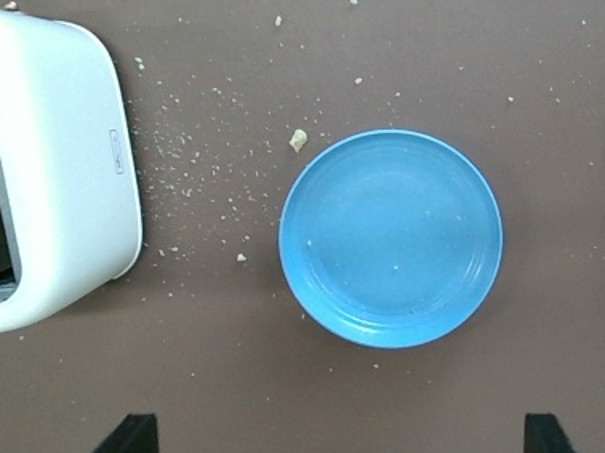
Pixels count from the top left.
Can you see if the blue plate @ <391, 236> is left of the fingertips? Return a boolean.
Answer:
False
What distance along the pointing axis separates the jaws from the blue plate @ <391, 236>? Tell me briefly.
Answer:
Roughly 40.5 centimeters.
